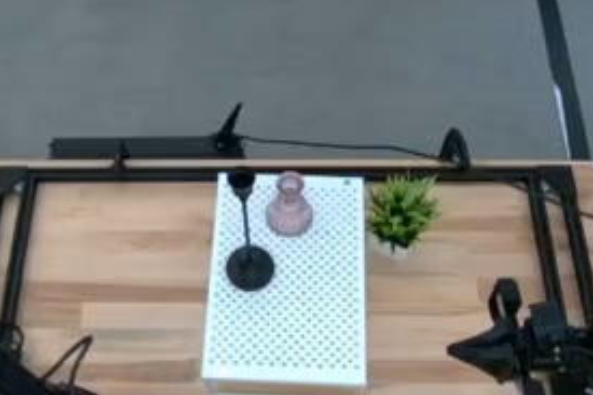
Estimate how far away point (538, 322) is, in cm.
81.3
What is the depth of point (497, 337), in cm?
86.9
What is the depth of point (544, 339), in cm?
81.1
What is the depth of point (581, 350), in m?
0.85
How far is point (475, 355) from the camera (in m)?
0.87
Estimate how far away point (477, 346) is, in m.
0.87
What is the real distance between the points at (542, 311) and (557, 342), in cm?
4.2
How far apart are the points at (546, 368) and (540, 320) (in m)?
0.08
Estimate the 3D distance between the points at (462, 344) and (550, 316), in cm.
11.4
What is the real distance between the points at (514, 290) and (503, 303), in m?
0.03
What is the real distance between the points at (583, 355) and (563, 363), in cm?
2.5
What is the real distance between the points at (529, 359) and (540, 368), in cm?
2.1
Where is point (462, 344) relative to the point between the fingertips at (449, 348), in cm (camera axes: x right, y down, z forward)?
1.5, -0.6, -0.5
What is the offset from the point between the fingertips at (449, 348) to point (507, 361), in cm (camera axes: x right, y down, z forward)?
6.4, 1.2, -3.1
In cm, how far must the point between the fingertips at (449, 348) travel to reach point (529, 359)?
9.7
